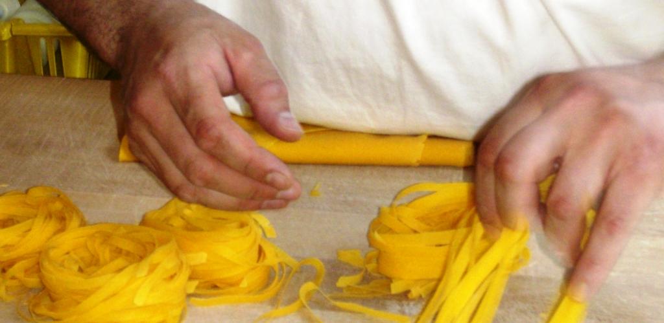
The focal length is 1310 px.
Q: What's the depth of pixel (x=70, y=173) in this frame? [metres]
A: 1.043 m
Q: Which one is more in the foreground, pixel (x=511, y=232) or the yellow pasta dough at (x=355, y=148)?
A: pixel (x=511, y=232)
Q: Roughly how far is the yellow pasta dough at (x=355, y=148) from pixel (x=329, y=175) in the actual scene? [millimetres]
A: 32 mm
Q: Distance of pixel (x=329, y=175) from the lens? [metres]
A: 1.042 m
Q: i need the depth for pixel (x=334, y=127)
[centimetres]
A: 107.4 cm
